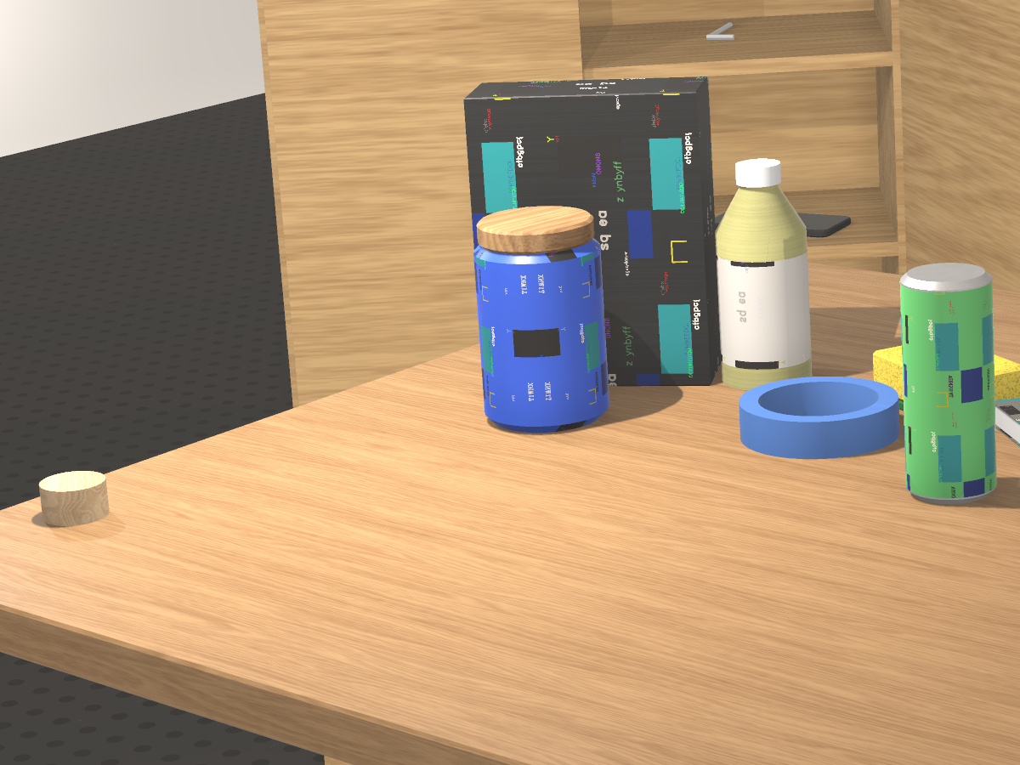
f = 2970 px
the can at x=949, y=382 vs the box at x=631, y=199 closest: The can.
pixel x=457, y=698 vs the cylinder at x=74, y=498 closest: Pixel x=457, y=698.
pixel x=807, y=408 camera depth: 1.91 m.
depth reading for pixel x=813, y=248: 3.17 m.
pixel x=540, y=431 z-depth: 1.92 m.
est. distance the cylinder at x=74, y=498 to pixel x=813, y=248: 1.51 m.
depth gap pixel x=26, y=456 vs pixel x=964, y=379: 3.09 m.
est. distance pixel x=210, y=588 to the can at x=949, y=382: 0.44 m.
